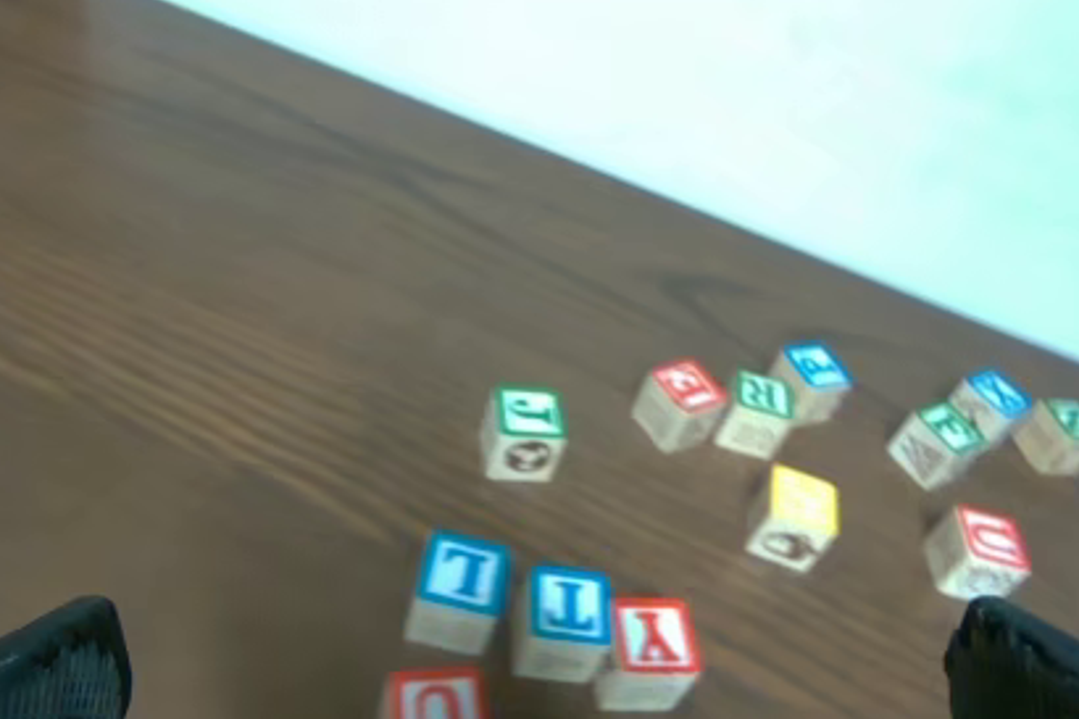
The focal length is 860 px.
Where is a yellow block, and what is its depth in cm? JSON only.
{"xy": [803, 493], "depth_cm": 38.4}
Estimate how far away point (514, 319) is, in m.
0.470
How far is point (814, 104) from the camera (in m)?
0.544
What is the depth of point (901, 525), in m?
0.426
